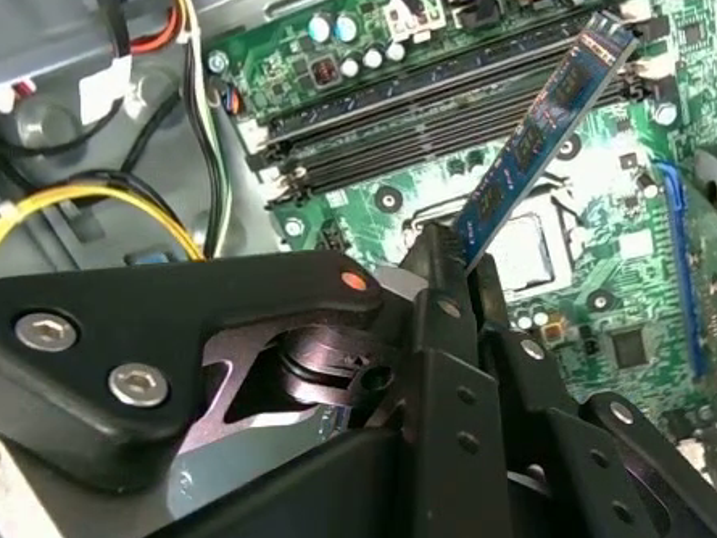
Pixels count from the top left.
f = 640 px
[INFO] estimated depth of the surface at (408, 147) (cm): 26
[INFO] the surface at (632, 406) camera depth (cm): 12
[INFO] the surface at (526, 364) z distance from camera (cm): 12
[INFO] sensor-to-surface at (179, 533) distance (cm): 6
